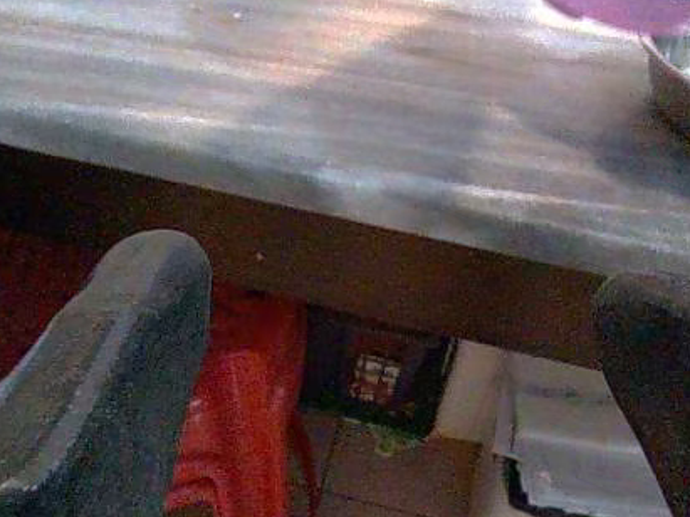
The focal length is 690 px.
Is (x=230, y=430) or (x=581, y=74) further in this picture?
(x=230, y=430)

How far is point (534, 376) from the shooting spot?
2.583 ft

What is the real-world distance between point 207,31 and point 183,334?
0.836 feet

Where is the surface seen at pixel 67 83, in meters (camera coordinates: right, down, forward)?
(-0.103, -0.066, 0.256)

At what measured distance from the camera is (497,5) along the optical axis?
1.295 feet

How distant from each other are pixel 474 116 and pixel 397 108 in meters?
0.032

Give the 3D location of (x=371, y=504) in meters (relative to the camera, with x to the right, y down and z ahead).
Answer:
(0.038, 0.339, 0.953)

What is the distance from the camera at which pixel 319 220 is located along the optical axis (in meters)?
0.245

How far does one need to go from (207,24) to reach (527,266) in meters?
0.189

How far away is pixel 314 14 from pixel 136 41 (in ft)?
0.316

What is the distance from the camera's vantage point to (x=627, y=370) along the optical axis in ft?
0.313

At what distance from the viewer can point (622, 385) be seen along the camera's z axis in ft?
0.319

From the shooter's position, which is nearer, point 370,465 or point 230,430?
point 230,430

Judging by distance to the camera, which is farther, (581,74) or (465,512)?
(465,512)

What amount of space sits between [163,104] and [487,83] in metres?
0.142

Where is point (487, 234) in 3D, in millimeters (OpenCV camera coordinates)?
(49, -8, 231)

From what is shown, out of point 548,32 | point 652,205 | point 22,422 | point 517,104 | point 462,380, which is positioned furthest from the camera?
point 462,380

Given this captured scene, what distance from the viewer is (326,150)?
0.786 ft

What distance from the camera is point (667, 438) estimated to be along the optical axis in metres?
0.085

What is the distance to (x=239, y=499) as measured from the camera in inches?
22.14

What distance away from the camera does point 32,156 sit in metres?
0.254

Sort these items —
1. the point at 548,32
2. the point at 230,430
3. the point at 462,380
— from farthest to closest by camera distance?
the point at 462,380 → the point at 230,430 → the point at 548,32

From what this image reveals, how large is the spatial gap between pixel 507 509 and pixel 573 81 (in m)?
0.541
